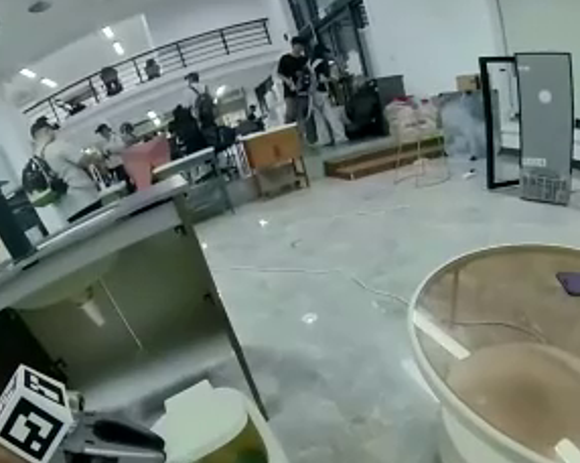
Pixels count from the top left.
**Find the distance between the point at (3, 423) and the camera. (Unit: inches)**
7.2 in

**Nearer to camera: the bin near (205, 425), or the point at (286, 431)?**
The bin near (205, 425)

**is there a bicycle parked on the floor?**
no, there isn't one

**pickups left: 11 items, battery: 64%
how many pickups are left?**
there are 11 items left to pick up.

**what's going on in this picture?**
it's a tilted view of a big bright room with a shiny grey floor, a round glass-topped table nearby and a group of people standing around in the back.

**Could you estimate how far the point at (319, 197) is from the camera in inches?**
129.8 in

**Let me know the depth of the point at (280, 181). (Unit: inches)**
157.2 in

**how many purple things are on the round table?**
there's one purple thing on it.

